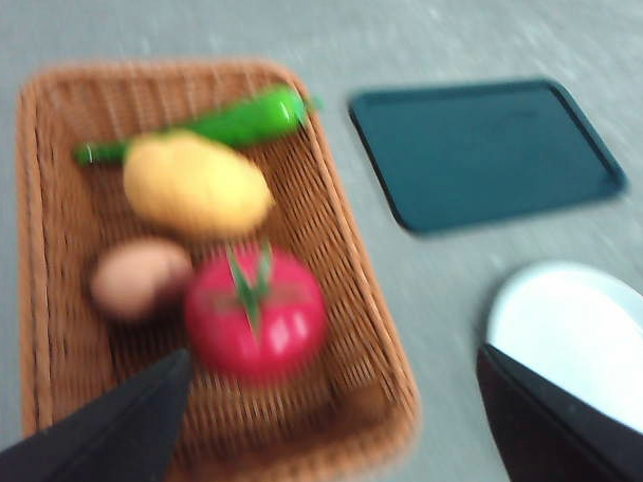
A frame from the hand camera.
Do you think the surface at 337,134 or the basket at 52,256 is closer to the camera?
=> basket at 52,256
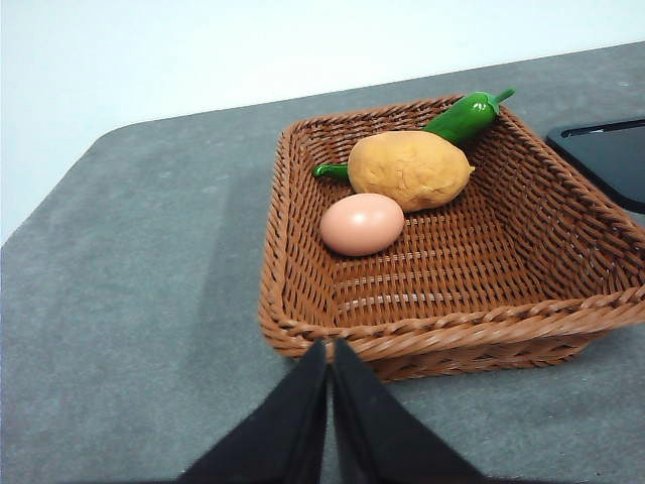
Do you think the surface at 479,291 or the potato at 409,167 is closer to the camera?
=> surface at 479,291
